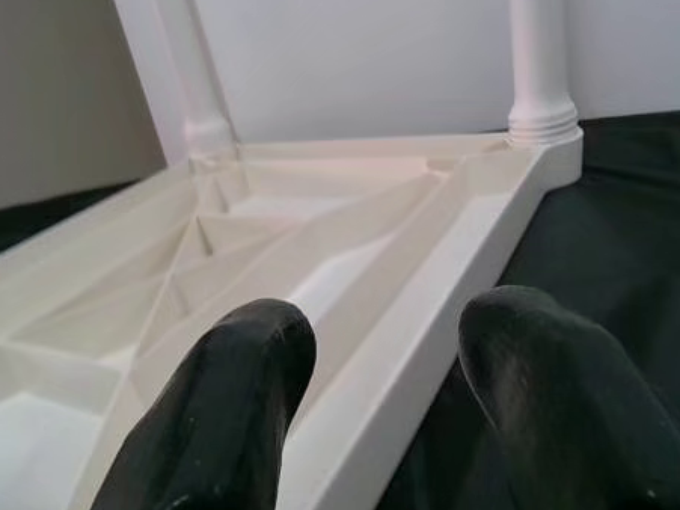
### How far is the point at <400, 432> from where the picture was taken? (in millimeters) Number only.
228

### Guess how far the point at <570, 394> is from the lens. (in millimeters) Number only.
68

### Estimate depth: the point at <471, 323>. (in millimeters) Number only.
98

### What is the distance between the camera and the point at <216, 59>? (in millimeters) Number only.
594

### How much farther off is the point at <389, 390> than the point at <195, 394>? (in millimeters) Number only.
154

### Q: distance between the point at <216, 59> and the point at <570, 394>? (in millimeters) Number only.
585

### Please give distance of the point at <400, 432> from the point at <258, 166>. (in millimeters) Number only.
369

